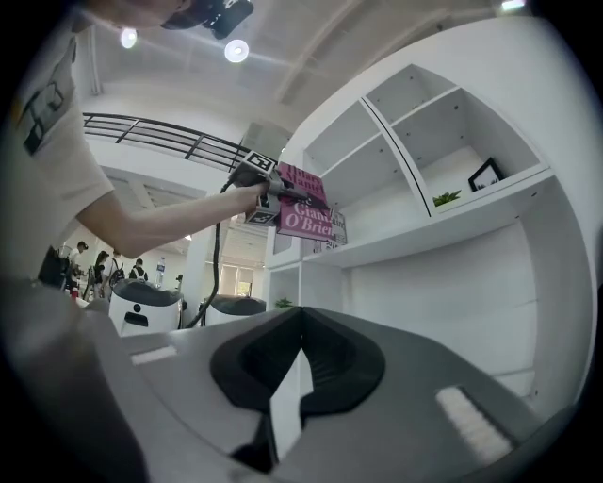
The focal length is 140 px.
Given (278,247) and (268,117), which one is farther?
(268,117)

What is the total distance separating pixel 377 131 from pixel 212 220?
819 mm

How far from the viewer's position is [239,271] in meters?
3.70

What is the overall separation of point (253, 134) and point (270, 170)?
4071 millimetres

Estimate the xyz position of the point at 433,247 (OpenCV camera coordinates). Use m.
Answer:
(0.411, 0.031, 0.357)

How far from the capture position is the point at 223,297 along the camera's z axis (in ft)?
3.54

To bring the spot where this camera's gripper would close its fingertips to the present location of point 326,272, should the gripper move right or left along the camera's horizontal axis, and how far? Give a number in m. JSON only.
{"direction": "right", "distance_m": 0.098}

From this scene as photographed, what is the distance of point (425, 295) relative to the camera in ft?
1.20

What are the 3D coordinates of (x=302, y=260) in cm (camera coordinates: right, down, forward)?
(-0.3, 8.2, 50.6)

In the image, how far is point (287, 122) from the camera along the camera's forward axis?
3008mm

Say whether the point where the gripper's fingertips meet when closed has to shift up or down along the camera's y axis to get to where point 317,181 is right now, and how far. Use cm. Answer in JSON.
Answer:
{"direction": "up", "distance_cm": 24.6}

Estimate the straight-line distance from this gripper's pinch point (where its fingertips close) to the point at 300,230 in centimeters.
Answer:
24.1

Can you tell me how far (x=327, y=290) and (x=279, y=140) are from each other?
13.534 feet

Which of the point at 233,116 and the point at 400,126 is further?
the point at 233,116

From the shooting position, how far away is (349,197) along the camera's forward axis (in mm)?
651

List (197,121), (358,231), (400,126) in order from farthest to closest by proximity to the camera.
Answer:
(197,121) > (358,231) > (400,126)

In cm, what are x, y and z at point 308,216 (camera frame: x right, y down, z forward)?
(1.3, -5.7, 37.6)

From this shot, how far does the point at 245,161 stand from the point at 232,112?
3.98 metres

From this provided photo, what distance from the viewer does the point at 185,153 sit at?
74.75 inches

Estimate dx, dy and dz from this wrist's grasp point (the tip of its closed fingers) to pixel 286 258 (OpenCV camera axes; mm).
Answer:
(-62, 29, 469)

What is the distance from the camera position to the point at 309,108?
2717 mm

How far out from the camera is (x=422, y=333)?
0.33 metres

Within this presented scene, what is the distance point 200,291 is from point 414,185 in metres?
1.89

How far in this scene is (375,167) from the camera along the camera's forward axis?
0.47m

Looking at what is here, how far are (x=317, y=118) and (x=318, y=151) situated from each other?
3.854 ft

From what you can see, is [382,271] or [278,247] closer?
[382,271]

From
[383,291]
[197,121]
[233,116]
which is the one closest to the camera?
[383,291]
